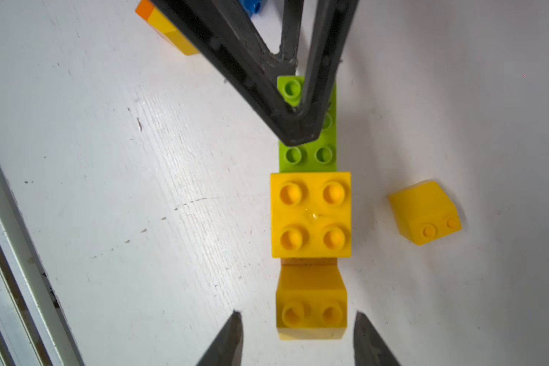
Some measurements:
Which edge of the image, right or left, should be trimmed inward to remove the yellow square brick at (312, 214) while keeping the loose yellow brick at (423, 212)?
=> left
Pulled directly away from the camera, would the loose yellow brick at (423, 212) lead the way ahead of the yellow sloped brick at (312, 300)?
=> yes
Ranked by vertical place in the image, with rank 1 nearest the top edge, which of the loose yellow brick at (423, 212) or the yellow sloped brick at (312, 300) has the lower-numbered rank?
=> the loose yellow brick
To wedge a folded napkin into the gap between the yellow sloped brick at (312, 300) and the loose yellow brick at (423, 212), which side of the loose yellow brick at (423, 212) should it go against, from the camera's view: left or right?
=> left
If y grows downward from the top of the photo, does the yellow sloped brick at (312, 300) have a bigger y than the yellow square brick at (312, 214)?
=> yes
